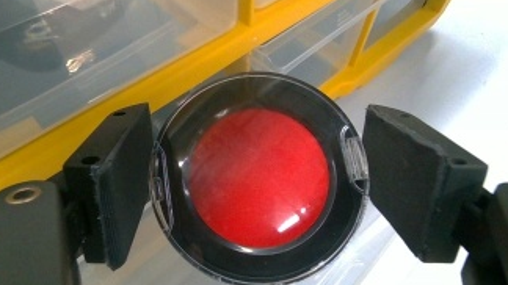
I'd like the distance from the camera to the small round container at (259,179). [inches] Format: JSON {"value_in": 3.6}
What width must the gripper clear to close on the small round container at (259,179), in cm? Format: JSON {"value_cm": 5.7}
